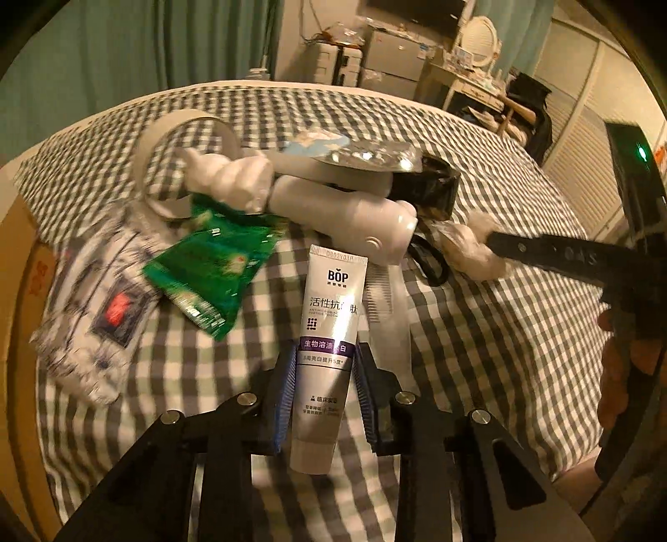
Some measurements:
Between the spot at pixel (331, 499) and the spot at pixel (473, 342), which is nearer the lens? the spot at pixel (331, 499)
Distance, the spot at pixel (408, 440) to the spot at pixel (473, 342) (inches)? roughly 4.9 inches
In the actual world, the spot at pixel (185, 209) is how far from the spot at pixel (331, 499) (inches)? roughly 8.4 inches
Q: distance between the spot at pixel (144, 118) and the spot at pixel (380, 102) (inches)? roughly 14.5 inches
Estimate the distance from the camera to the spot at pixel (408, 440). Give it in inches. roughly 2.4 inches
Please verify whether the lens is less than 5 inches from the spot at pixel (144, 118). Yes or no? no
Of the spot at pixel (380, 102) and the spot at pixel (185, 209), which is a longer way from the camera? the spot at pixel (380, 102)
